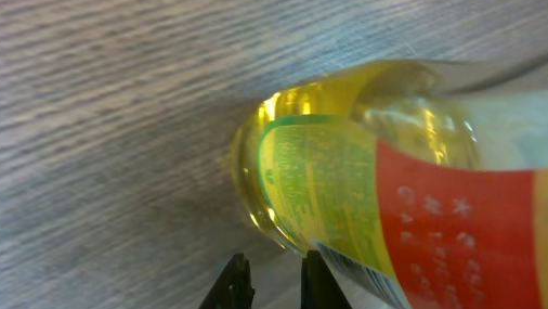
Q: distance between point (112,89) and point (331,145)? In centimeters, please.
7.4

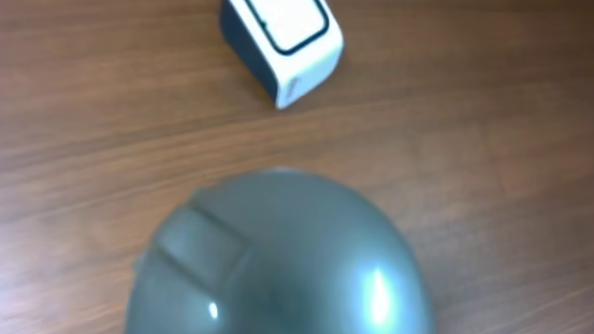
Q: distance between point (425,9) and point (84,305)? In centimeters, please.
51.6

